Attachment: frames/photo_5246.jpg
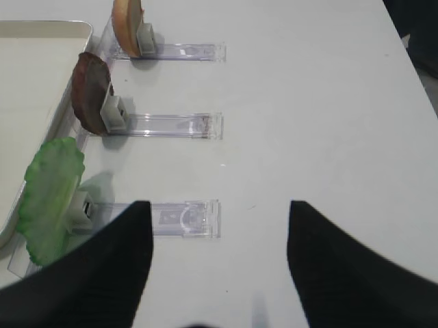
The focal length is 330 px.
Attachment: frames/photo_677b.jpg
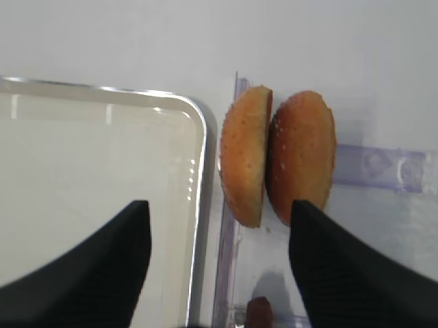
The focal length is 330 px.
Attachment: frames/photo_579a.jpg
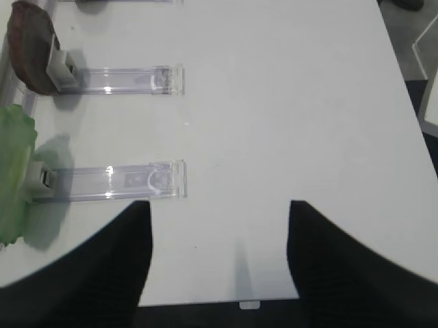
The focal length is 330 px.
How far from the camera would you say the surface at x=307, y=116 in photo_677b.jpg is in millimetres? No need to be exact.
200 mm

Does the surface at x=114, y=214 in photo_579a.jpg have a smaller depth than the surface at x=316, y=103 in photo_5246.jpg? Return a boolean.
True

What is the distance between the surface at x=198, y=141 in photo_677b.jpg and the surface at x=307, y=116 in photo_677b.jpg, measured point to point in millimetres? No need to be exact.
115 mm

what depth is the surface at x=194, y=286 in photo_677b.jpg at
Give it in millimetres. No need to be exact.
290 mm

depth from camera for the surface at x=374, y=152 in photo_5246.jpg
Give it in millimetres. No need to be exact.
394 mm

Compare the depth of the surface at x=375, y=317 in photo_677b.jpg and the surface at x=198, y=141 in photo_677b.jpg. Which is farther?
The surface at x=198, y=141 in photo_677b.jpg

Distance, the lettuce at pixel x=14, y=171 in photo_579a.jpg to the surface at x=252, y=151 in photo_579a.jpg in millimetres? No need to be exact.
223 mm

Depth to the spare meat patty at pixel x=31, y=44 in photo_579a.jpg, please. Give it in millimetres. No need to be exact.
316 mm

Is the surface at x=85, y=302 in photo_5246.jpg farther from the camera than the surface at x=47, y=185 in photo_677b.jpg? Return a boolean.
False

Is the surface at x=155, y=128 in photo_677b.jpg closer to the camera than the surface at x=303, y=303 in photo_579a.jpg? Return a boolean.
False

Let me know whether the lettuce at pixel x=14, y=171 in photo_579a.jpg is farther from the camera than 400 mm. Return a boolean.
False

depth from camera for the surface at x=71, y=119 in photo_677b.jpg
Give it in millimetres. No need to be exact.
295 mm

